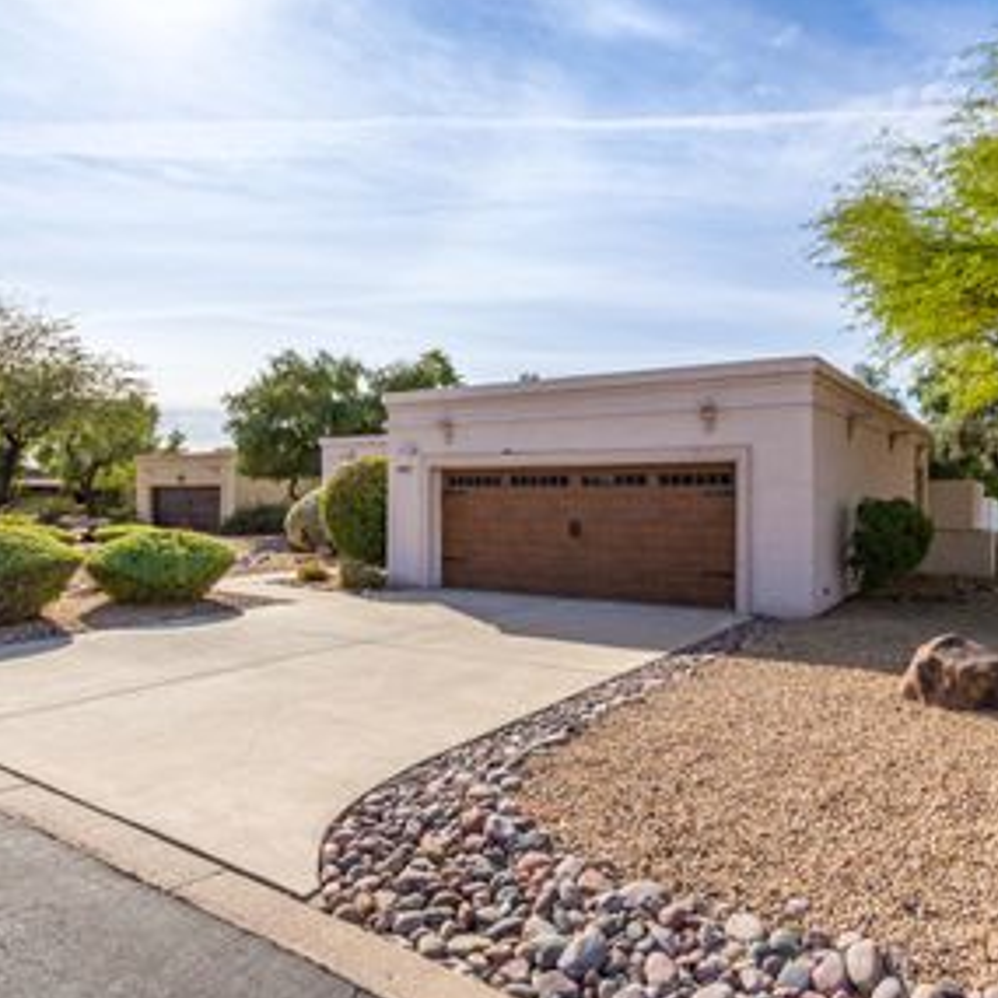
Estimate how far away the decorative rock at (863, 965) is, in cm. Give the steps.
Edge pixels: (863, 937), (863, 993)
Actual size ≈ 19.4 cm
Size in pixels = 993 - 937 = 56 px
Focal length ≈ 780 px
Depth = focal length × actual size / size in pixels = 780 × 19.4 / 56 = 270.2 cm
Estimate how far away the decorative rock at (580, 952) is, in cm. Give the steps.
Edge pixels: (600, 929), (569, 976)
Actual size ≈ 20.3 cm
Size in pixels = √((600 - 569)² + (976 - 929)²) = 56 px
Depth = focal length × actual size / size in pixels = 780 × 20.3 / 56 = 282.8 cm
